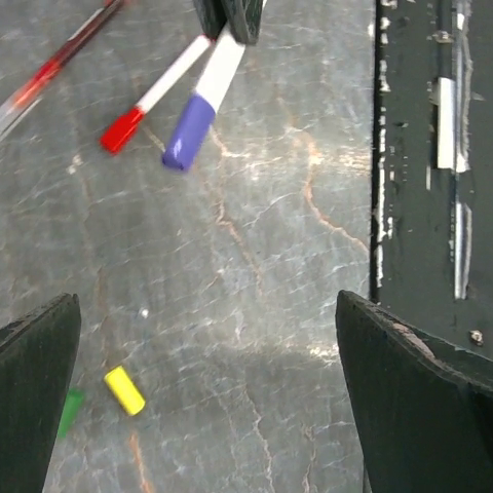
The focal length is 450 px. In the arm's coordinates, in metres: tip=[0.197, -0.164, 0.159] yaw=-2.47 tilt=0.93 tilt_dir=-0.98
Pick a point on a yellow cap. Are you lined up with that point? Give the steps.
Yellow cap: at (119, 382)
Spot straight below the gripper: (184, 285)
Offset right in the picture ≈ -0.041 m
Offset up in the picture ≈ -0.062 m
Picture right, in the arm's axes = (cos(yaw), sin(yaw)) = (cos(-2.47), sin(-2.47)) = (-0.783, -0.622)
Picture up, in the arm's axes = (-sin(yaw), cos(yaw)) = (0.622, -0.783)
Move = offset right × picture right + offset up × picture up = -0.041 × (-0.783, -0.622) + (-0.062) × (0.622, -0.783) = (-0.006, 0.074) m
Target = tip + move = (0.197, -0.164) + (-0.006, 0.074) = (0.191, -0.090) m
Length of the move = √((-0.006)² + 0.074²) = 0.074 m
Lined up (within 0.02 m)? 0.074 ≥ 0.02, so no
